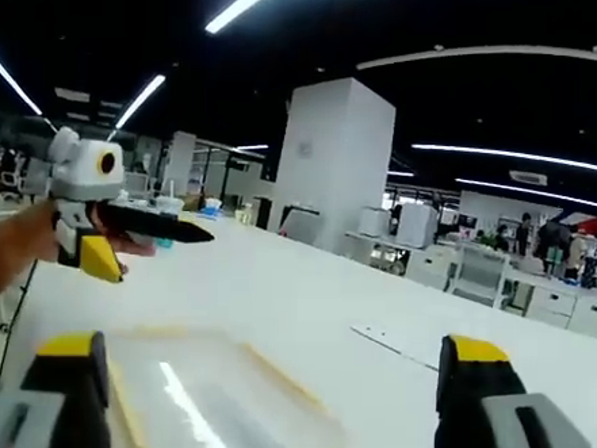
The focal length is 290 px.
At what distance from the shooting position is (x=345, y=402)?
303 mm

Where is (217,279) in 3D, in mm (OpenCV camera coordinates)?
(-201, 140, 683)

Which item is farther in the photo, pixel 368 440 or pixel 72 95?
pixel 72 95

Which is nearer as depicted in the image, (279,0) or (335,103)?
(279,0)

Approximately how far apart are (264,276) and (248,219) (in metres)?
1.153

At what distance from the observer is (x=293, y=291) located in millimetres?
717

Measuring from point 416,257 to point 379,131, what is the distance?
1.900 m

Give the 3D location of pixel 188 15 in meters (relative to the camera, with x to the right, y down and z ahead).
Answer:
(-1.156, -2.322, 2.363)

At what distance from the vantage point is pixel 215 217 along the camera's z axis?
187.0 centimetres

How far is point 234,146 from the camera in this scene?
569.4 centimetres

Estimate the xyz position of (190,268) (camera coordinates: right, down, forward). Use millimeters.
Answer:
(-287, 121, 717)

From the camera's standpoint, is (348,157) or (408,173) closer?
(348,157)

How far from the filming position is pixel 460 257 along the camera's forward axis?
2.092m

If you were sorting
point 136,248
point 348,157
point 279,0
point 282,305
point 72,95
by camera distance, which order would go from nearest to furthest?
1. point 136,248
2. point 282,305
3. point 279,0
4. point 348,157
5. point 72,95

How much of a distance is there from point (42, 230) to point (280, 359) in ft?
1.158

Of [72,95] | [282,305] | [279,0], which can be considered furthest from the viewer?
[72,95]

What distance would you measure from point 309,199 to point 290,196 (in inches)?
13.58

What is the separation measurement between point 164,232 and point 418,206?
8.429 ft

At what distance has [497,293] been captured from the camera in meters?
1.779

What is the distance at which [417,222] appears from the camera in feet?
8.198

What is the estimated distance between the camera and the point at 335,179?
3151 millimetres

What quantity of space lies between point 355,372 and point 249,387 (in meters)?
0.163

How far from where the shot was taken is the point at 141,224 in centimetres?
28.6
